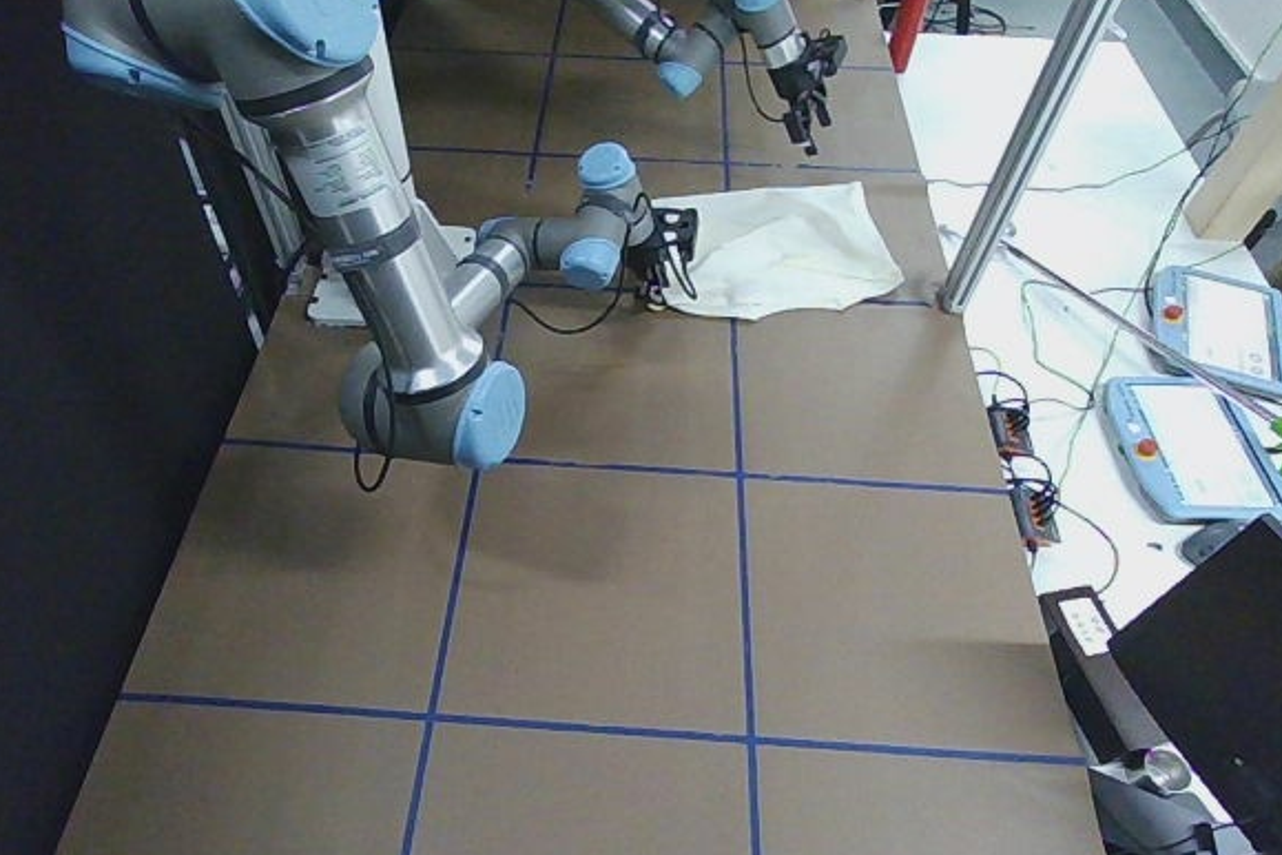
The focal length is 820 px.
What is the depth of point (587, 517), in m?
1.19
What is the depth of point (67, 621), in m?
0.99
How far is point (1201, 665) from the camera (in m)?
0.89
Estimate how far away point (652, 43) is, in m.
1.48
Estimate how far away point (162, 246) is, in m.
1.13
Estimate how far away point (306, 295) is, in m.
1.44
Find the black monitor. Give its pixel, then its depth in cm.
(1218, 652), 86.1 cm
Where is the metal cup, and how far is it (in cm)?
(1170, 769), 106.1 cm
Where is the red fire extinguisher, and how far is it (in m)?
(915, 7), 1.969 m
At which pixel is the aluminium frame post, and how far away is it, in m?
(1021, 160), 1.190 m
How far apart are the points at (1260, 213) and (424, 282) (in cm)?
181.6
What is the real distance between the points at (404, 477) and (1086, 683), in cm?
98.7
